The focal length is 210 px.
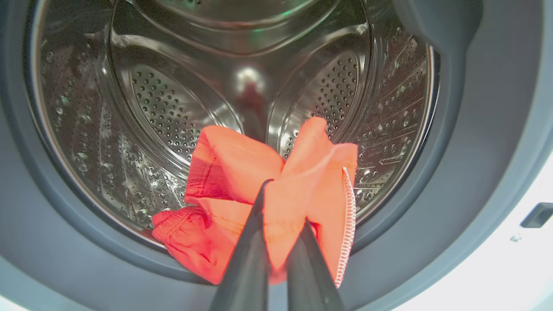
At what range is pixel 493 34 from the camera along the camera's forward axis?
9.8 centimetres

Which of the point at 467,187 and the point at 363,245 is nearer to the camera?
the point at 467,187

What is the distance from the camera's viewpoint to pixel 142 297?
183 millimetres

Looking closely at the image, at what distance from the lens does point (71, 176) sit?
199 millimetres

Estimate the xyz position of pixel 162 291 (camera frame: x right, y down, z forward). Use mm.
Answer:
(-108, 119, 195)

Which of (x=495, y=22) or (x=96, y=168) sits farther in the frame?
(x=96, y=168)

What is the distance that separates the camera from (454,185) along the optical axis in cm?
13.8

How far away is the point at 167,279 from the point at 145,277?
0.020 meters

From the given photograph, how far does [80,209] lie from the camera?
19.3cm

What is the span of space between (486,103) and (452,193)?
0.196 ft

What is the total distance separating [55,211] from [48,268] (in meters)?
0.045

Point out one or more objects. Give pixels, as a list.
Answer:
- steel drum (173, 108)
- clothes (233, 172)

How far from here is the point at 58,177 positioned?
0.184 meters

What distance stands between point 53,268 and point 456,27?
1.025 feet

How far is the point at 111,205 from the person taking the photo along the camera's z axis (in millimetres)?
224

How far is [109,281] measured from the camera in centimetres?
17.8

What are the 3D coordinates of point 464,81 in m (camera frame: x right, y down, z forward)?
(0.108, -0.048, 0.117)
